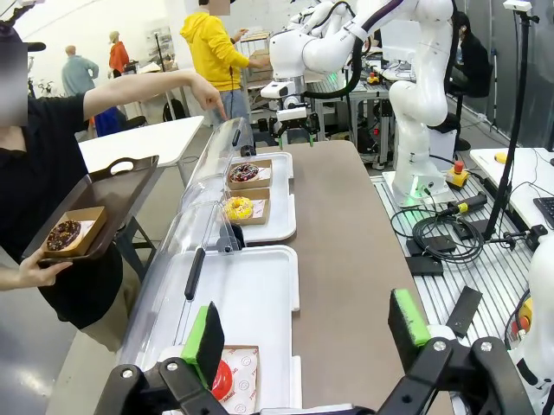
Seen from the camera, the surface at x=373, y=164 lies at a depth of 2719 mm.
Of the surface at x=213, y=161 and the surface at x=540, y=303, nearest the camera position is the surface at x=540, y=303.
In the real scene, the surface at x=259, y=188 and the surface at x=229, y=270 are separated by 318 mm, point to point.
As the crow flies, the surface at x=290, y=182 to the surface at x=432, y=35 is 621 mm.
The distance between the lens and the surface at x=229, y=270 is 689 mm.
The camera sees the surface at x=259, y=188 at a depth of 930 mm.
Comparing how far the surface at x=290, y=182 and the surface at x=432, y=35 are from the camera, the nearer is the surface at x=432, y=35.
